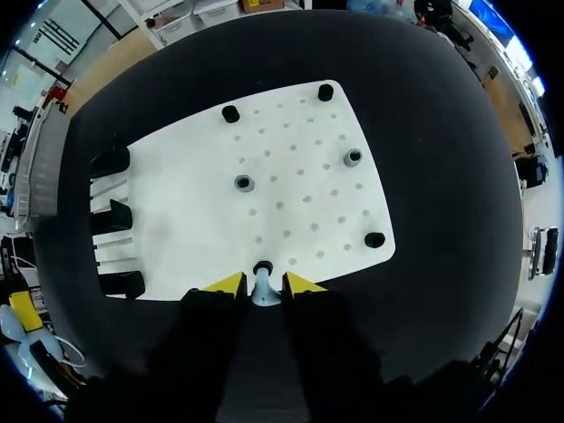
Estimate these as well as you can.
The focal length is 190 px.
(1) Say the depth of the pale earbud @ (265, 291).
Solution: 9.2 centimeters
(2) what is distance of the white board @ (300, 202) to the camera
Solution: 13.4 centimeters
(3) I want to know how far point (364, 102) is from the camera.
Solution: 14.1 centimeters
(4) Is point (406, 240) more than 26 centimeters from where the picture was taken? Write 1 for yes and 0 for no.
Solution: 0
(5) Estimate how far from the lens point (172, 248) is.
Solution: 13.6 centimeters
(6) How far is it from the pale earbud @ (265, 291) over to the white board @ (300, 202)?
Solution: 6.7 centimeters
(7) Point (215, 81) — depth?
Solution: 15.1 centimeters
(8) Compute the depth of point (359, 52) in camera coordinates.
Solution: 14.6 centimeters
